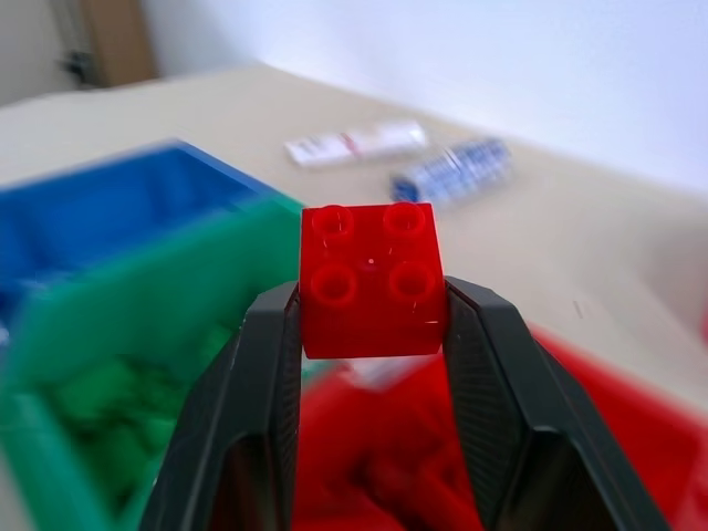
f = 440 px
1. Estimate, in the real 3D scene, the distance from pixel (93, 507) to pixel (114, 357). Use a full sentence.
From pixel (93, 507) to pixel (114, 357) it is 8.9 cm.
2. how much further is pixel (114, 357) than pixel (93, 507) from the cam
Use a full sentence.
The offset in depth of pixel (114, 357) relative to pixel (93, 507) is 7.3 cm.
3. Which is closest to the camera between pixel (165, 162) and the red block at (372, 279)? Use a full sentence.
Of the red block at (372, 279) and pixel (165, 162), the one nearer the lens is the red block at (372, 279).
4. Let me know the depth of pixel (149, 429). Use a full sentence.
The z-distance from the camera to pixel (149, 429) is 21.3 cm.
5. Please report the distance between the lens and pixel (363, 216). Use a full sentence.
In this image, the depth of pixel (363, 216) is roughly 10.1 cm.
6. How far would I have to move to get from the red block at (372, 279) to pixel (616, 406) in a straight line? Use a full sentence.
The distance of the red block at (372, 279) from pixel (616, 406) is about 13.4 cm.
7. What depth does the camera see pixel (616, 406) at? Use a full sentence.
Relative to the camera, pixel (616, 406) sits at a depth of 16.7 cm.
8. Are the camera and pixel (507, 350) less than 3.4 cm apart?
No
